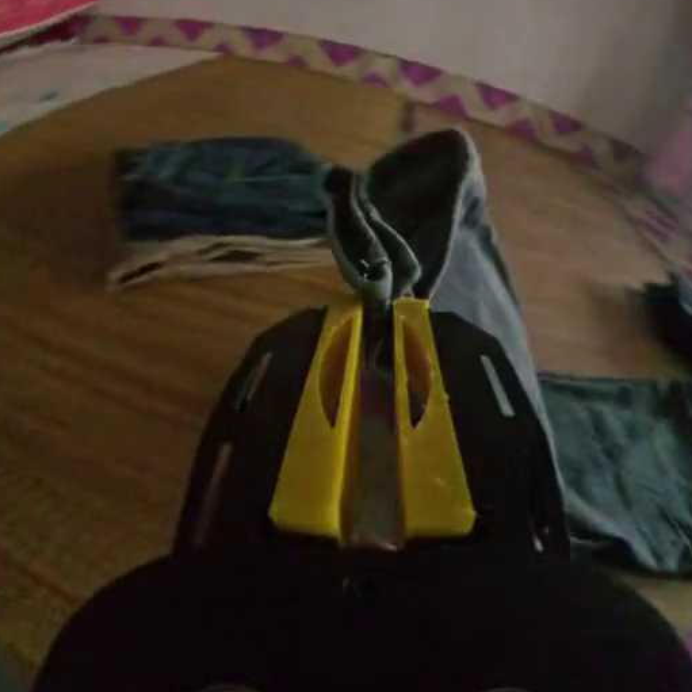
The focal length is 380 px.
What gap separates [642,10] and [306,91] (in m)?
2.004

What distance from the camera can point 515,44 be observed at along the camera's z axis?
5.011 feet

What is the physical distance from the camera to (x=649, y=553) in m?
0.388

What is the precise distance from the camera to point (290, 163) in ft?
2.417

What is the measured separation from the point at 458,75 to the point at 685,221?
5.297 feet

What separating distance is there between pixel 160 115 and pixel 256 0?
124.8cm

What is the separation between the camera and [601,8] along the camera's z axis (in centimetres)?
124.5

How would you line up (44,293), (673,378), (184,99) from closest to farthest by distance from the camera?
(44,293)
(673,378)
(184,99)

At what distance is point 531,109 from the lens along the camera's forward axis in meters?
1.772

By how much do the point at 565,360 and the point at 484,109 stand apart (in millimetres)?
1849

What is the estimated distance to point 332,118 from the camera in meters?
1.253

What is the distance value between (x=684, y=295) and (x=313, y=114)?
1.356 meters

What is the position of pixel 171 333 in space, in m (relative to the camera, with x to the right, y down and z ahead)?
(-0.247, -0.012, 0.513)

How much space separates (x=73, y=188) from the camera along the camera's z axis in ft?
2.248

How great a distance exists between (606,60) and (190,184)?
236.2 cm

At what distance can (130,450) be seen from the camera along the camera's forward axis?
40.2cm

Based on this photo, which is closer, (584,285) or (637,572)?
(637,572)

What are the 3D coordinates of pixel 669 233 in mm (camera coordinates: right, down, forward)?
(1629, -517, 1435)

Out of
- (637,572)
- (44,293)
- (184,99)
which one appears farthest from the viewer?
(184,99)

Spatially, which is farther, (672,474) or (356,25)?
(356,25)

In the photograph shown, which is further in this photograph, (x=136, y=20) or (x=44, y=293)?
(x=136, y=20)

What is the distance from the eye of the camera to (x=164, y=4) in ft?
5.042

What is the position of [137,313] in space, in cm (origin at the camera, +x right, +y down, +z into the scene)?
(-30.8, -4.0, 52.2)
